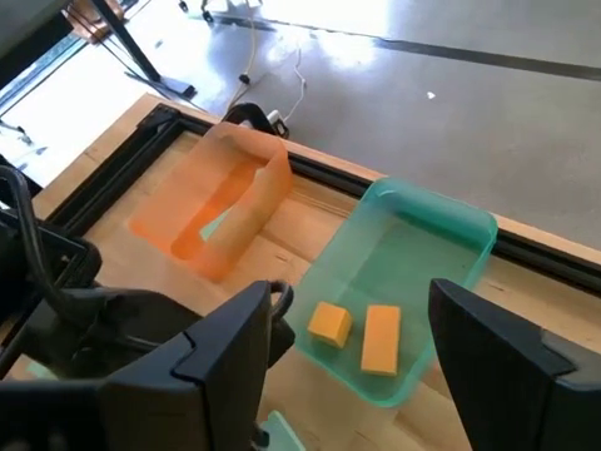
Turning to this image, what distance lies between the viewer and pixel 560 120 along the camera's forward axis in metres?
1.574

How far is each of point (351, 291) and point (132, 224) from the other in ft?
0.910

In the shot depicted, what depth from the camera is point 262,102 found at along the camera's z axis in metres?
2.288

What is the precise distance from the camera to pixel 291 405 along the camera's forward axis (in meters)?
0.382

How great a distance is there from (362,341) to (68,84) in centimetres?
340.6

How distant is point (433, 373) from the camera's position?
0.353m

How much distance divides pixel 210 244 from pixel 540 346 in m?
0.411

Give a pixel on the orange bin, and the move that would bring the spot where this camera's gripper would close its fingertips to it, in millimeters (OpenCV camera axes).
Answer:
(271, 187), offset (-50, -65, 392)

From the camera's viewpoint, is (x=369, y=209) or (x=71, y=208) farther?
(x=71, y=208)

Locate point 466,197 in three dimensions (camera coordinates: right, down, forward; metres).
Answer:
(0.633, -0.107, 1.527)

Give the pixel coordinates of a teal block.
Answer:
(212,223)

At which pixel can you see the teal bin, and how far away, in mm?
[460, 237], 400 mm

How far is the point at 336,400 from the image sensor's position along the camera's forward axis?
37.0 centimetres

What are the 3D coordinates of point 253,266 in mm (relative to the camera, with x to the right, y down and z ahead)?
(-55, 48, 485)

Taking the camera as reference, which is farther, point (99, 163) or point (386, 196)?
point (99, 163)

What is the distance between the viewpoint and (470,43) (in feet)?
6.538

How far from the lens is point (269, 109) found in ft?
7.316

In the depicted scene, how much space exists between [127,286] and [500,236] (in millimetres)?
450

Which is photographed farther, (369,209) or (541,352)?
(369,209)

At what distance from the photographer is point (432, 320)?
10.1 centimetres
